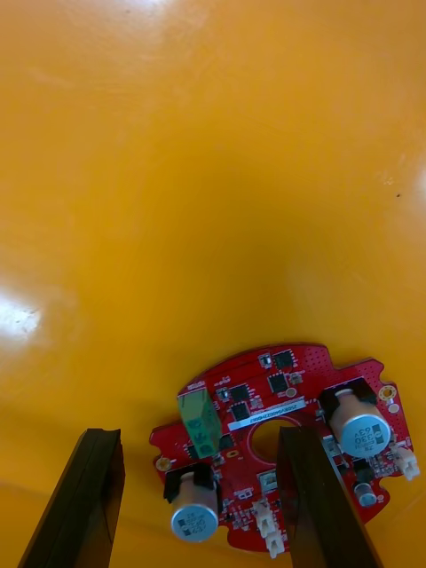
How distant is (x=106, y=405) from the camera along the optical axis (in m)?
0.13

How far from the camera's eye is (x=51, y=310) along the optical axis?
0.363 feet

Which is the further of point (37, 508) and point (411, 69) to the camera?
point (37, 508)

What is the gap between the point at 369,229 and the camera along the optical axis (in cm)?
10.3

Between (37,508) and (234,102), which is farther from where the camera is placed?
(37,508)

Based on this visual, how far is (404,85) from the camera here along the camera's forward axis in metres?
0.09

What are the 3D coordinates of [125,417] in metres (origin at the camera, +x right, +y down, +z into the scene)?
(-0.029, 0.052, 0.128)

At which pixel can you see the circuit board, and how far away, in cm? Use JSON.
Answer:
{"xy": [267, 395], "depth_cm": 12.0}

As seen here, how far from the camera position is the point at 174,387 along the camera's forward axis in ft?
0.40

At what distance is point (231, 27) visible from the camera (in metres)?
0.08

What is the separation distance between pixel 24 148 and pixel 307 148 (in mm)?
76

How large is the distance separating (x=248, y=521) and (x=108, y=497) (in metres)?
0.08

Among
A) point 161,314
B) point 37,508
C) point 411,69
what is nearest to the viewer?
point 411,69

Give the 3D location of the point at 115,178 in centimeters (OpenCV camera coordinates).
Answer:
(-2.5, -2.7, 9.7)

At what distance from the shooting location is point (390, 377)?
0.405ft

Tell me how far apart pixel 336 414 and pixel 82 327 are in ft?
0.29

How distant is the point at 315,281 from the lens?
0.11 metres

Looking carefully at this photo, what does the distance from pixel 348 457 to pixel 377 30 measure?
0.13m
